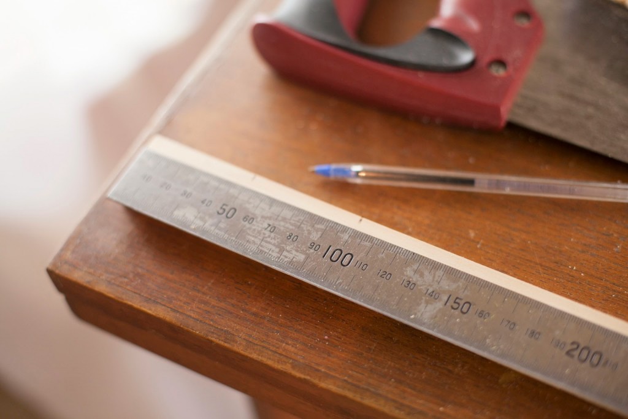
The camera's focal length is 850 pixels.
Question: length the blue pen part please
Answer: 0.023 metres

Question: What's the minimum gripper opening that fits around the blue pen part?
Answer: 0.006 metres

